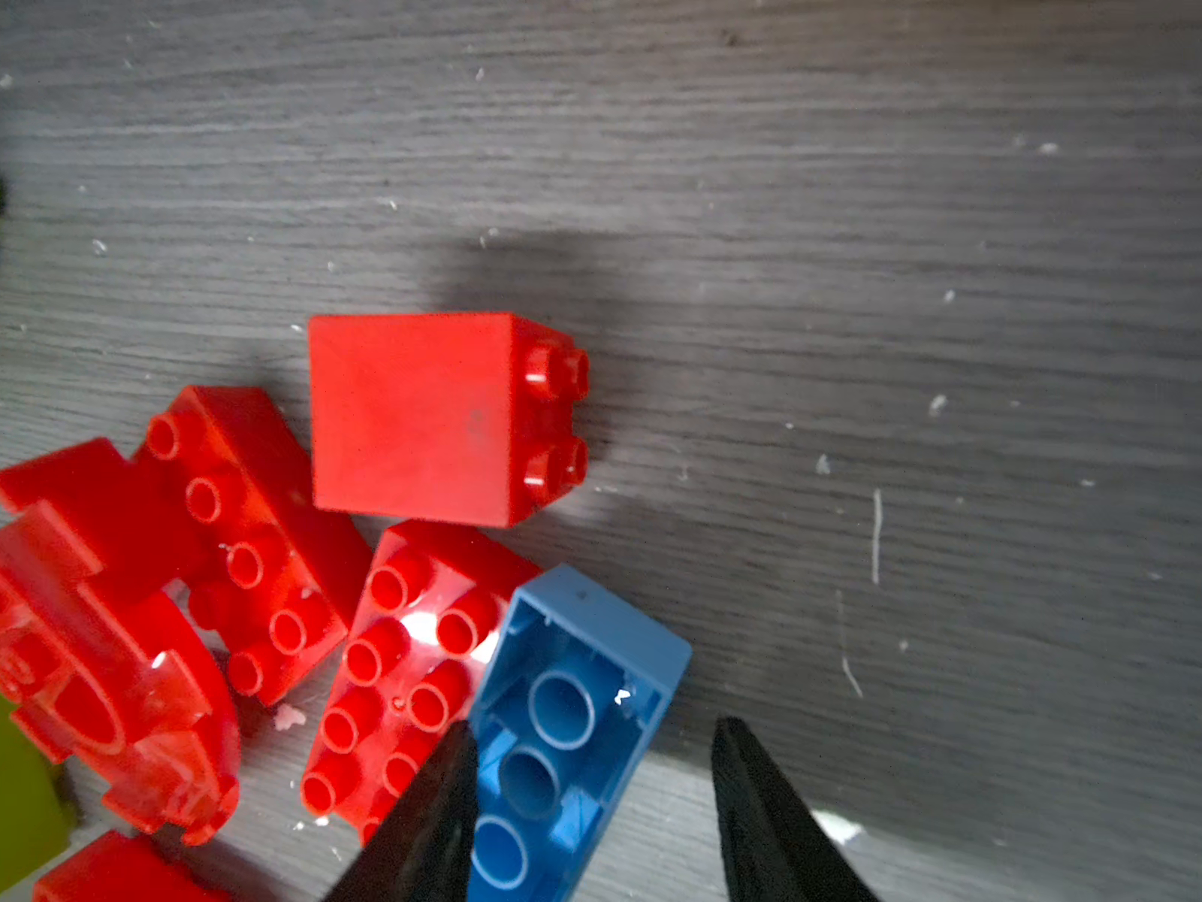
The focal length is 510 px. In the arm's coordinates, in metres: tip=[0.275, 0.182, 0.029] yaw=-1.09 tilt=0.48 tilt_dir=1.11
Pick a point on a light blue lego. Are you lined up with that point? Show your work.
Light blue lego: at (582, 678)
Going straight down, the gripper lands at: (611, 742)
Error right in the image: about -0.004 m
Error up in the image: about 0.014 m
Image right, in the arm's axes = (cos(yaw), sin(yaw)) = (cos(-1.09), sin(-1.09)) = (0.462, -0.887)
Image up, in the arm's axes = (-sin(yaw), cos(yaw)) = (0.887, 0.462)
Move = error right * image right + error up * image up = -0.004 * (0.462, -0.887) + 0.014 * (0.887, 0.462) = (0.011, 0.010) m
Goal = tip + move = (0.275, 0.182) + (0.011, 0.010) = (0.286, 0.192) m
Length of the move = sqrt(0.011^2 + 0.010^2) = 0.015 m
Lined up (within 0.02 m)? 0.015 < 0.02, so yes
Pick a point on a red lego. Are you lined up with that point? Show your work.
Red lego: at (442, 396)
Going straight down, the gripper lands at: (611, 742)
Error right in the image: about -0.023 m
Error up in the image: about 0.059 m
Image right, in the arm's axes = (cos(yaw), sin(yaw)) = (cos(-1.09), sin(-1.09)) = (0.462, -0.887)
Image up, in the arm's axes = (-sin(yaw), cos(yaw)) = (0.887, 0.462)
Move = error right * image right + error up * image up = -0.023 * (0.462, -0.887) + 0.059 * (0.887, 0.462) = (0.042, 0.048) m
Goal = tip + move = (0.275, 0.182) + (0.042, 0.048) = (0.317, 0.230) m
Length of the move = sqrt(0.042^2 + 0.048^2) = 0.064 m
Lined up (within 0.02 m)? 0.064 >= 0.02, so no
